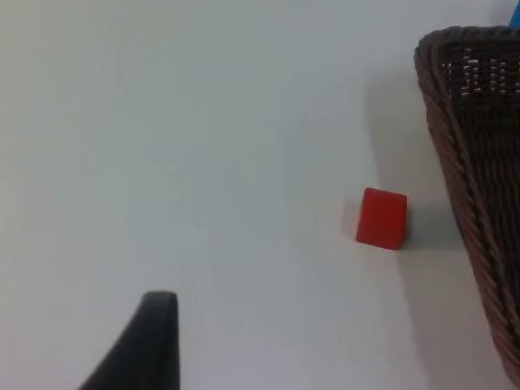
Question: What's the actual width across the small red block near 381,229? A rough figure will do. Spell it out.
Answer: three centimetres

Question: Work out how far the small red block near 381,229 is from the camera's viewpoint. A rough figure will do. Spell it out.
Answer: forty-four centimetres

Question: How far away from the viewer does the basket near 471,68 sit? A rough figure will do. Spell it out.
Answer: fifty-one centimetres

